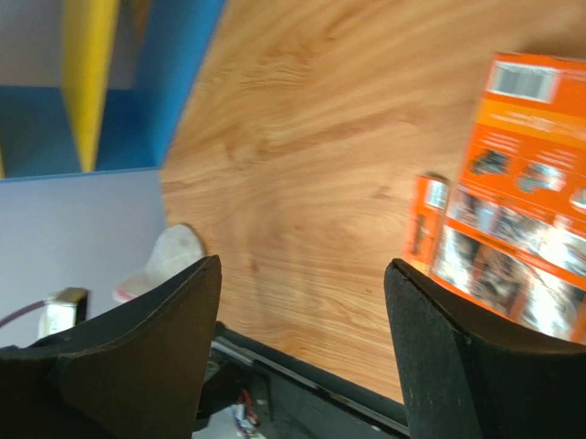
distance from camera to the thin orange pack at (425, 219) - 32 centimetres.
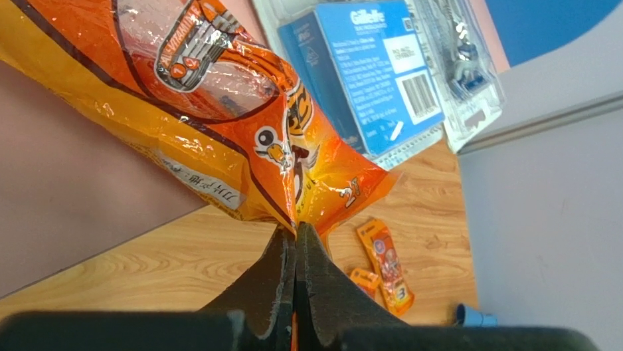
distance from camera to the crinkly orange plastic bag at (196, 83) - 12 centimetres.
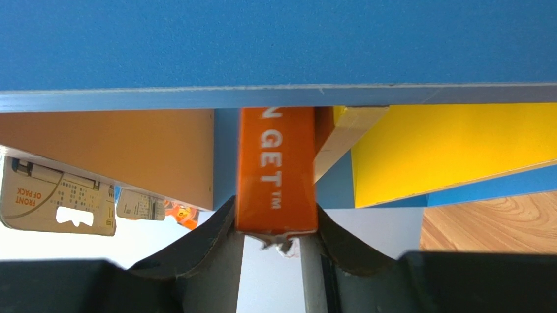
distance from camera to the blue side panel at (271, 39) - 8 centimetres.
